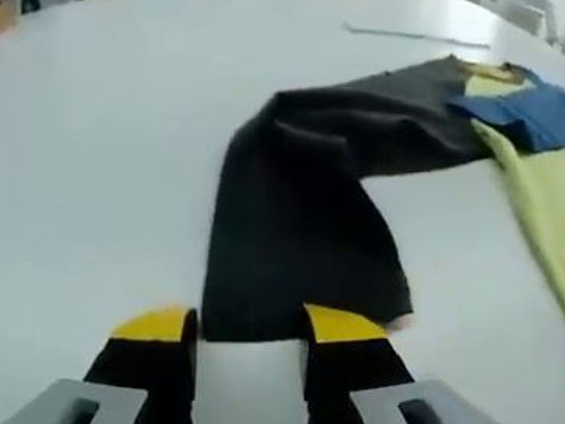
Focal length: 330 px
What is the depth value of point (413, 210), in mm? No need to be exact. Leave out the unit.
Answer:
195
Give an estimate of the distance between point (495, 278) and point (528, 139). Give it in mm. No need to be exact. Leave out the unit.
Answer:
148
Estimate the camera's range to point (427, 247). Give it in mm. No need to be exact. Leave out the unit.
Answer:
176
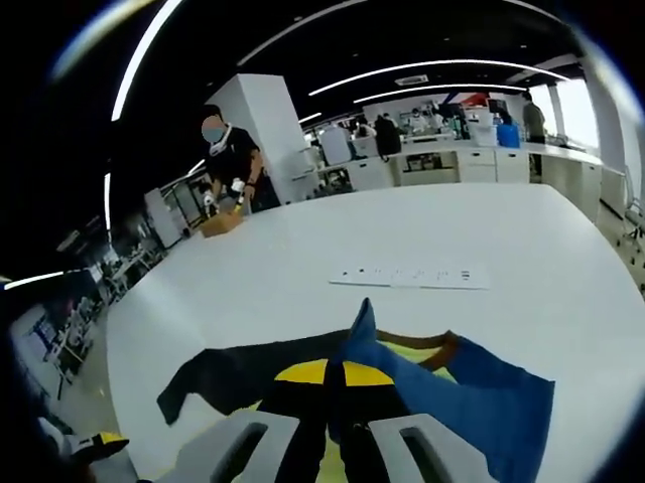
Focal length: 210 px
What is the depth value of point (399, 172), in mm? No need to be exact. Leave out the unit.
Answer:
2529
Give an estimate of the distance between point (383, 304) and point (210, 417). Give it in mm. No need to be exact. Leave out the unit.
Answer:
335
Estimate the camera's range to point (383, 304). Give it in mm. No need to be exact. Leave out the unit.
Answer:
334
